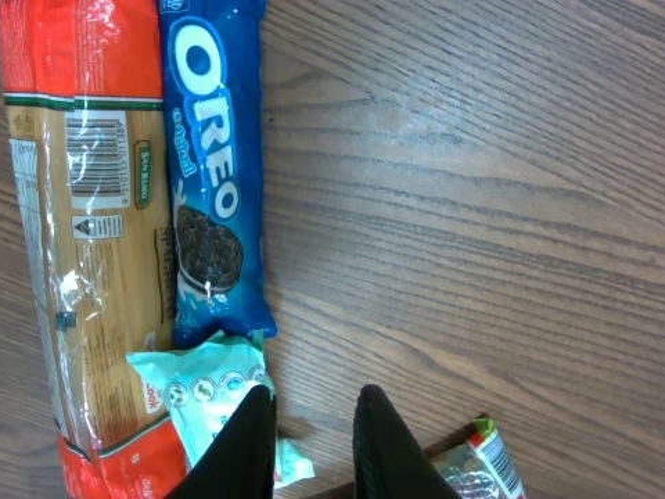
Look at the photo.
(1) After rotating the frame by 180°, which direction from the blue Oreo packet at x=207, y=27, left or right, would you look to find the orange cracker pack?
a) left
b) right
Solution: b
(2) Which way, left or right, should the robot turn its wrist to bring the orange cracker pack to the middle of the picture?
a) right
b) left
Solution: b
